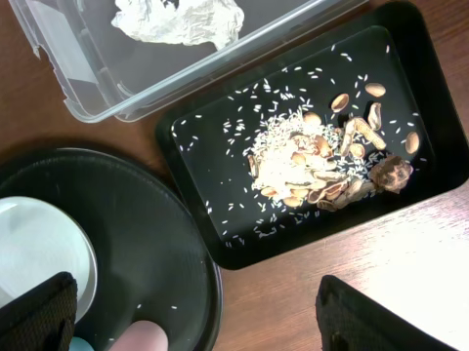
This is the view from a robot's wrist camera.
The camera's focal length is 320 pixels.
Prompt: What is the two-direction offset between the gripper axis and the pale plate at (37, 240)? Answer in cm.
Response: Left: 20.6 cm, down: 17.7 cm.

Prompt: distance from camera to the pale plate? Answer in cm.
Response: About 41.1 cm.

